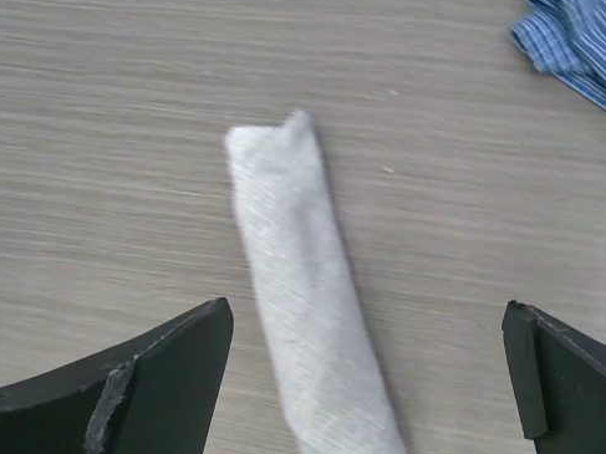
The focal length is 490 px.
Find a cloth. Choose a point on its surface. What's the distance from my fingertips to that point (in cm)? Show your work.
Where the fingertips would meet: pixel (367, 318), depth ≈ 14.9 cm
Cloth: pixel (337, 408), depth ≈ 27.3 cm
Ahead = object depth - fingertip depth = 27.3 - 14.9 = 12.4 cm
Right of the fingertips ≈ -1.9 cm
Down from the fingertips ≈ 6.6 cm
Straight-line distance = √(ahead² + right² + down²) = √(12.4² + (-1.9)² + 6.6²) = 14.2 cm
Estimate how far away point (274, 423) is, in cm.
31.6
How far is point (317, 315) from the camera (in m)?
0.289
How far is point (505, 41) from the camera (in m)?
0.369
